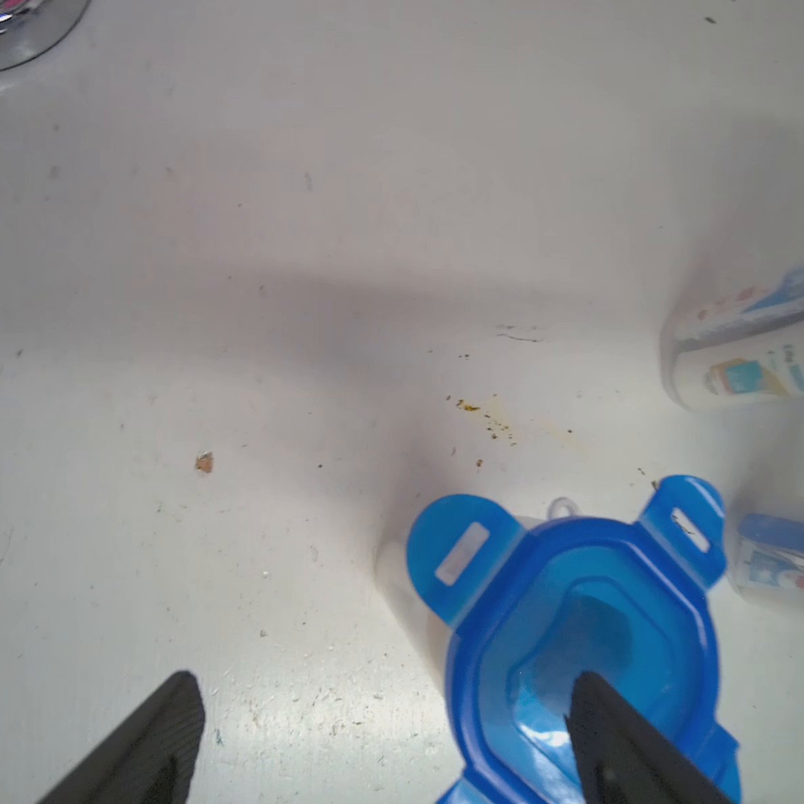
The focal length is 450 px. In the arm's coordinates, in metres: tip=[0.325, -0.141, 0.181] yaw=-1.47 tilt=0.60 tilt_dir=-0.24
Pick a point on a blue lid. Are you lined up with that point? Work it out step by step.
Blue lid: at (577, 595)
Spot straight below the gripper: (300, 552)
Error right in the image: about 0.069 m
Error up in the image: about 0.008 m (as if seen from straight overhead; perspective puts the point's pixel below the landing spot)
Image right, in the arm's axes = (cos(yaw), sin(yaw)) = (cos(-1.47), sin(-1.47)) = (0.101, -0.995)
Image up, in the arm's axes = (-sin(yaw), cos(yaw)) = (0.995, 0.101)
Move = error right * image right + error up * image up = 0.069 * (0.101, -0.995) + 0.008 * (0.995, 0.101) = (0.015, -0.068) m
New position = tip + move = (0.325, -0.141) + (0.015, -0.068) = (0.340, -0.209) m
Distance to move = sqrt(0.015^2 + (-0.068)^2) = 0.070 m
Lined up (within 0.02 m)? 0.070 >= 0.02, so no
